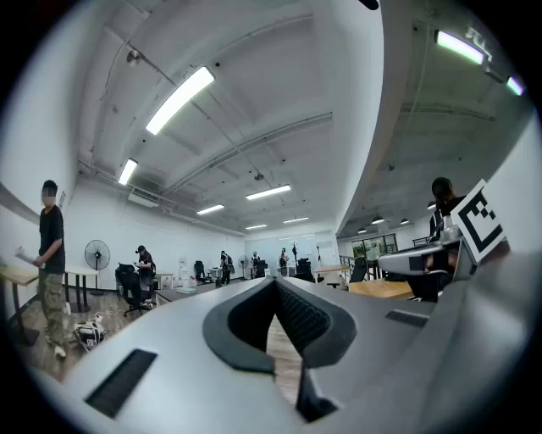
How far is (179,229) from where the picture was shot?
13.327 feet

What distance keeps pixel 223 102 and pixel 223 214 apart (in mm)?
4399

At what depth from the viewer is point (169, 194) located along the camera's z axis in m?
3.401

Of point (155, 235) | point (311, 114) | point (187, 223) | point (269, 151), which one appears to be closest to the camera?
point (311, 114)

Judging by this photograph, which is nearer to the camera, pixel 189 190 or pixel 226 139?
pixel 226 139

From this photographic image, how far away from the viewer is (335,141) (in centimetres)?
212.8

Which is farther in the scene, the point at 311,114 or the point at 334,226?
the point at 334,226

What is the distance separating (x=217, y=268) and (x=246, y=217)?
103.51 inches

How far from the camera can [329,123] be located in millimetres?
1881

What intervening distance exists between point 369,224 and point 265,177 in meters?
4.406

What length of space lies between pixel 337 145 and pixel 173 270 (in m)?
5.738

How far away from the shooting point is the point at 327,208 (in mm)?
5141

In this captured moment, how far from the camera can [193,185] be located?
340.3 centimetres

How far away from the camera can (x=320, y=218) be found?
5.110 meters

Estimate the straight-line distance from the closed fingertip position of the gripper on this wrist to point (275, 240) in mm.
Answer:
5401

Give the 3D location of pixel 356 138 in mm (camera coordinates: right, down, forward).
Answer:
(1047, -942, 1246)

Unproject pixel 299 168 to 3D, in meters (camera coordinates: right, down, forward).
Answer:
(0.738, -1.241, 3.174)

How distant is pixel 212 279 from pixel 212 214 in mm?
2571

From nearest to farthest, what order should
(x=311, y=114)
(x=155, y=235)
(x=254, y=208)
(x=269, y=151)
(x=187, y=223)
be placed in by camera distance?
(x=311, y=114), (x=269, y=151), (x=155, y=235), (x=187, y=223), (x=254, y=208)

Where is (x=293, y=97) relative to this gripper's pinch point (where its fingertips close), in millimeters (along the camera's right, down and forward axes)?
(324, -1800, 1370)

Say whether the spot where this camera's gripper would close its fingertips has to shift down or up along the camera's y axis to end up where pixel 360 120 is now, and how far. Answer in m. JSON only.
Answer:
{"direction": "up", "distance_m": 1.072}

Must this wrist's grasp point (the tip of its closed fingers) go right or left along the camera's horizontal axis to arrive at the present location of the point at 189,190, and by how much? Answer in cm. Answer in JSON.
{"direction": "left", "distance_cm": 259.7}

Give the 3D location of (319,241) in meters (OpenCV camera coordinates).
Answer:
(1.935, 1.010, 4.850)

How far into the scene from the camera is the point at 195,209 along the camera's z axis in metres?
4.068

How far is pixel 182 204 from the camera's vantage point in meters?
3.604

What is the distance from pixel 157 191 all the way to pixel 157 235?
1376 mm

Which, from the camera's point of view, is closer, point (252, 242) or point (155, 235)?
point (155, 235)
